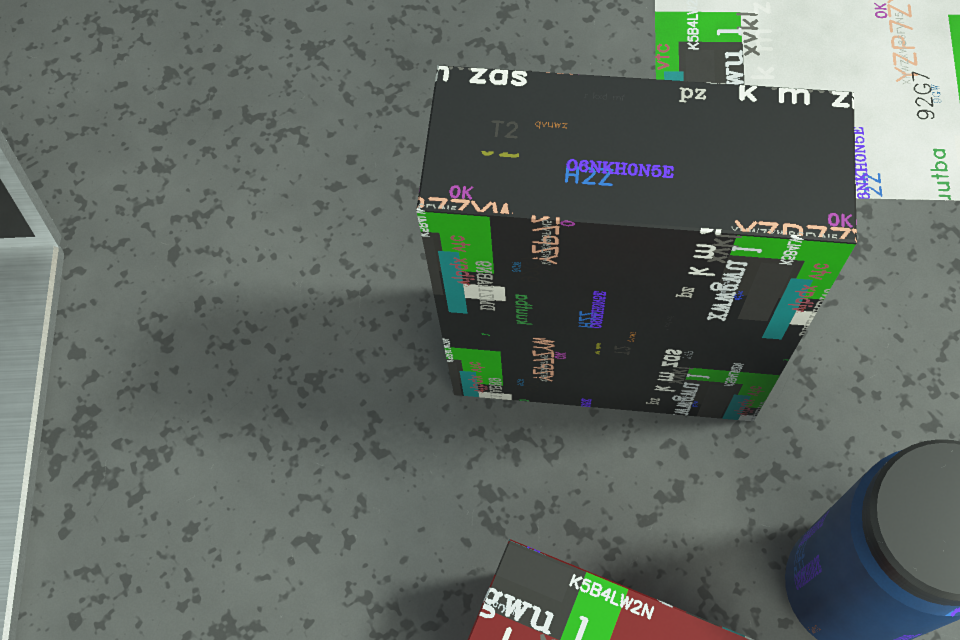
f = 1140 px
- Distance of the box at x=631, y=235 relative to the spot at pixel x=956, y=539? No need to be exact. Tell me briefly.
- They're about 159 mm apart.
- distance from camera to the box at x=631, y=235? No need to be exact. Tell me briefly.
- Roughly 406 mm from the viewpoint.
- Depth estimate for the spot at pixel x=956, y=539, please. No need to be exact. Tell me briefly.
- 406 mm from the camera.
